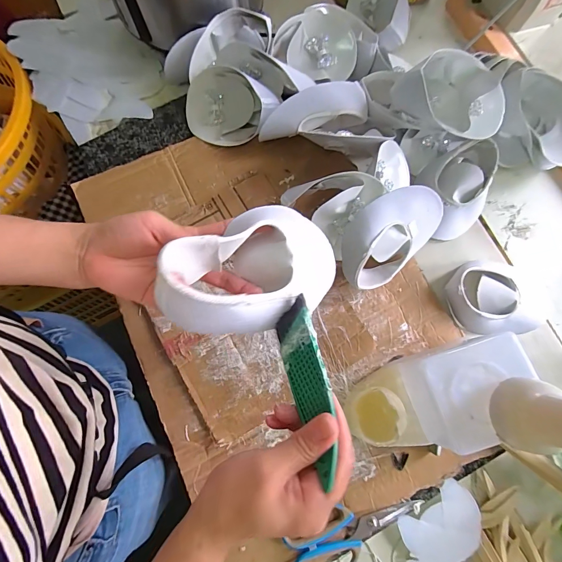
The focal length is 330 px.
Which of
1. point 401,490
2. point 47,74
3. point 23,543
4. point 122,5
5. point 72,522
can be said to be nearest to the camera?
point 23,543

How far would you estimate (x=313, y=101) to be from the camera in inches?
19.00

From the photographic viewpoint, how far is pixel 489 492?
461 mm

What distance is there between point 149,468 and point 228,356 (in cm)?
16.8

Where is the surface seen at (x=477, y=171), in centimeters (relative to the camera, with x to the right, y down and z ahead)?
(30.4, -16.9, 51.4)

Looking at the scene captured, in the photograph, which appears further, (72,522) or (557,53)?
(557,53)

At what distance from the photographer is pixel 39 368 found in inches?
11.70

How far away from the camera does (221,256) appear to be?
0.920 ft

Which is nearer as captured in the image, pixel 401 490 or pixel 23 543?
pixel 23 543

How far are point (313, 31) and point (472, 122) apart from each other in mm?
303

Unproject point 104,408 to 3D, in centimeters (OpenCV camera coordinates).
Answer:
(-18.6, 13.4, 34.9)

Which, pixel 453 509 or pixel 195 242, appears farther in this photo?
pixel 453 509

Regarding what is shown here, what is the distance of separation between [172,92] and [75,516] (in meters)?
0.63

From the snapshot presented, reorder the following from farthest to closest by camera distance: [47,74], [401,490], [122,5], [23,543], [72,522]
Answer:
[47,74], [122,5], [401,490], [72,522], [23,543]

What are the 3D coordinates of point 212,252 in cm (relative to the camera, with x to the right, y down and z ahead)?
(-5.7, -2.3, 27.2)

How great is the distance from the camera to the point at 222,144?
1.828 feet

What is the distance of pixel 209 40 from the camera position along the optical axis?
1.738 ft

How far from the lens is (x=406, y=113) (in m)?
0.49

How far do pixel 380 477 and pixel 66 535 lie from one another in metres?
0.37

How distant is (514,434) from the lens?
1.074 ft

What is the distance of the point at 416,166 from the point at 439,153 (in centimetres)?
4.1

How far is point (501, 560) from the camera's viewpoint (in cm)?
43.4

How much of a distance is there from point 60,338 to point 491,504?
590 mm
